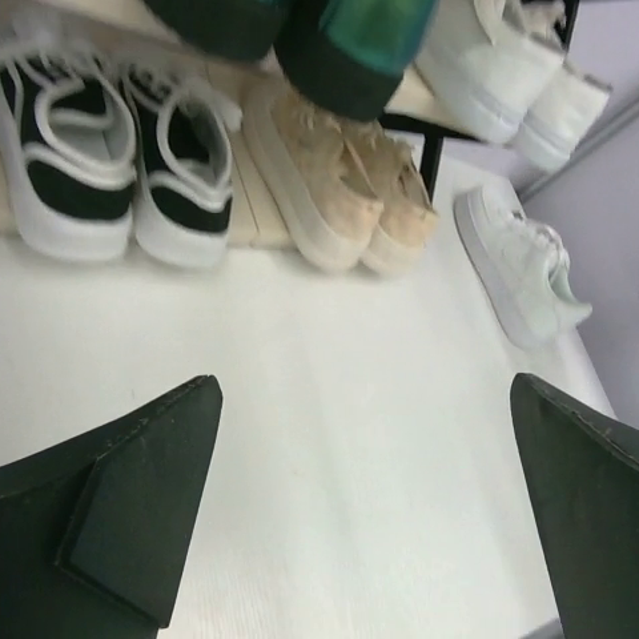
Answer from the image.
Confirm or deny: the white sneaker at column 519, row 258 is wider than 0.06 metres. yes
